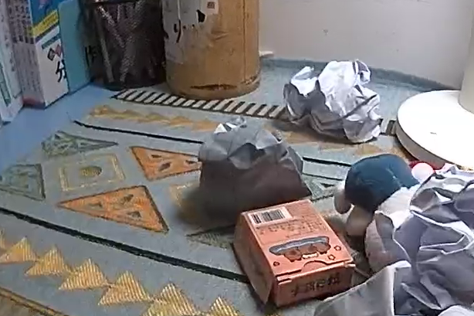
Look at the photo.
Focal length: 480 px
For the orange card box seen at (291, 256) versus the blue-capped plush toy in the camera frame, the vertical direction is down.
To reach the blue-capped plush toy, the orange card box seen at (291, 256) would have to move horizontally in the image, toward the right.
